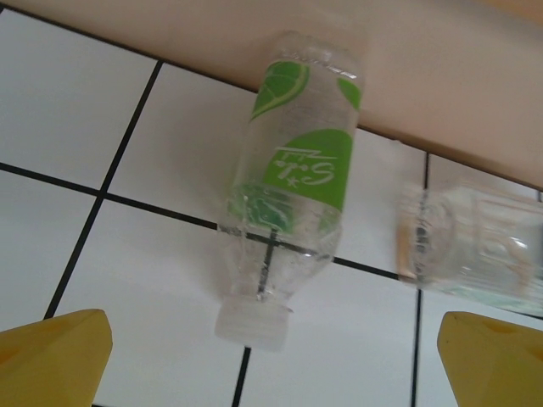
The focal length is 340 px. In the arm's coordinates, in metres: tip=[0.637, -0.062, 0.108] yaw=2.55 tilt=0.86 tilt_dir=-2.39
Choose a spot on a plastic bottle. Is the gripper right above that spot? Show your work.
Plastic bottle: pixel (280, 226)
Where the gripper would land: (241, 329)
Error right in the picture ≈ 0.014 m
Error up in the picture ≈ 0.042 m
Picture right, in the arm's axes = (cos(yaw), sin(yaw)) = (cos(2.55), sin(2.55)) = (-0.830, 0.558)
Picture up, in the arm's axes = (-sin(yaw), cos(yaw)) = (-0.558, -0.830)
Move = error right * picture right + error up * picture up = 0.014 * (-0.830, 0.558) + 0.042 * (-0.558, -0.830) = (-0.035, -0.027) m
Goal = tip + move = (0.637, -0.062) + (-0.035, -0.027) = (0.602, -0.089) m
Length of the move = sqrt((-0.035)^2 + (-0.027)^2) = 0.044 m
Lined up (within 0.02 m)? 0.044 >= 0.02, so no
